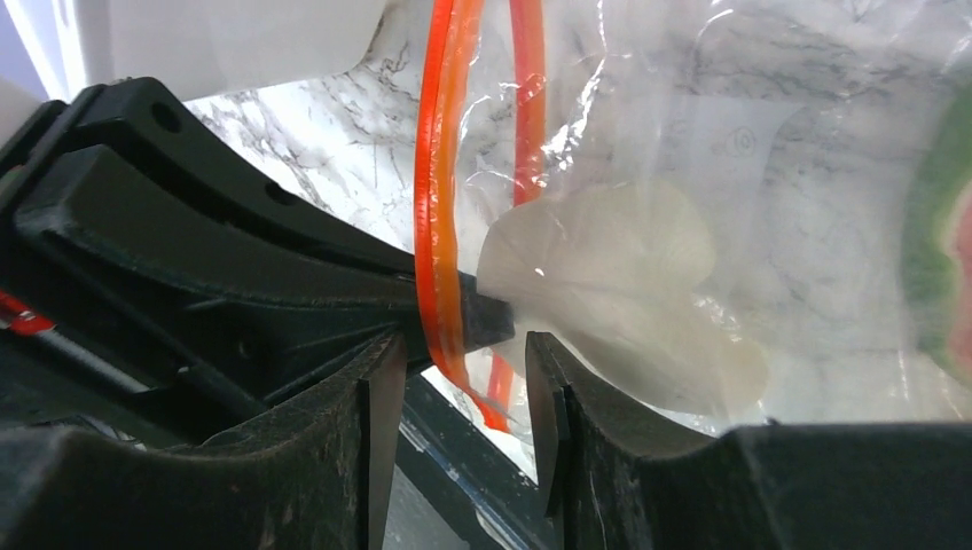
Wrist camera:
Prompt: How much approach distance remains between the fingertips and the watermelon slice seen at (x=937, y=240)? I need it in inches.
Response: Roughly 0.5 in ahead of the tips.

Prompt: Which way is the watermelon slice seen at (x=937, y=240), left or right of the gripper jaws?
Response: Right, judging by the image.

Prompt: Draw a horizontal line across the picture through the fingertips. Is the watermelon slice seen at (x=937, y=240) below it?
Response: No.

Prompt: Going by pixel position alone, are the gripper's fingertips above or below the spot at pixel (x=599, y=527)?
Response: In the photo, the gripper's fingertips are above the spot at pixel (x=599, y=527).

